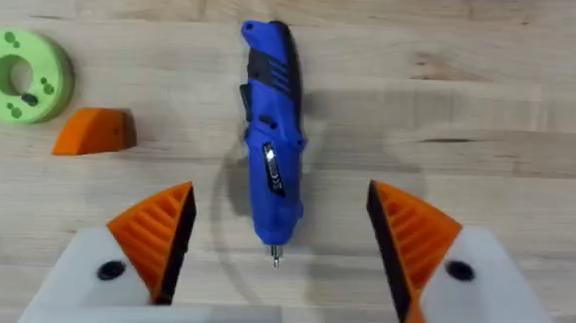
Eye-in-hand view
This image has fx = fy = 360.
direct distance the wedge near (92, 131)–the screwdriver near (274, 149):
15.0 cm.
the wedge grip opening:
4.0 cm.
